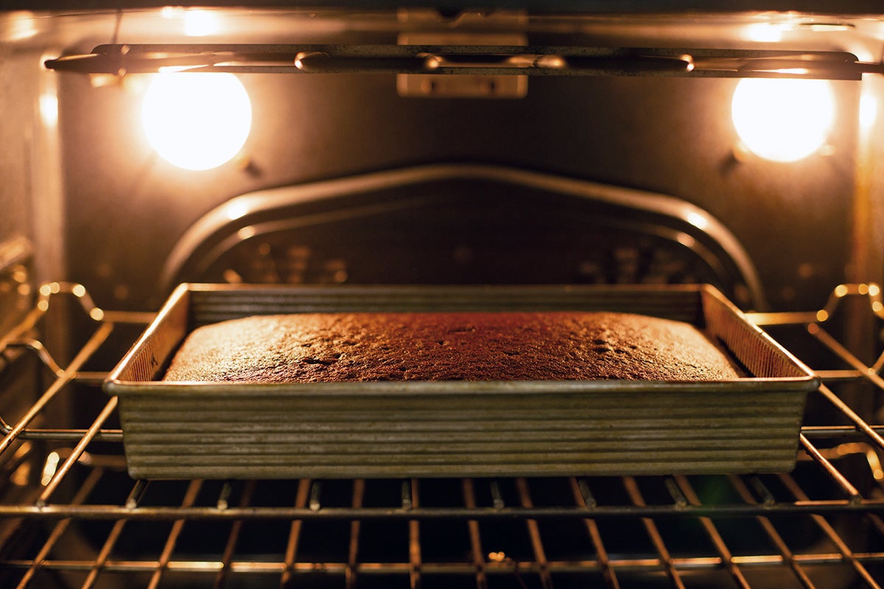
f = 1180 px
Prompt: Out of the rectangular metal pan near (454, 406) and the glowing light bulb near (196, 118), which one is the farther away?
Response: The glowing light bulb, by depth.

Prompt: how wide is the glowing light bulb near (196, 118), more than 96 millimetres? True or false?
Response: False

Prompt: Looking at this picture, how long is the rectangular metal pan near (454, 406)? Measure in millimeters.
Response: Somewhere around 351 millimetres.

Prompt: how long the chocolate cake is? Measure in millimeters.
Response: It comes to about 300 millimetres.

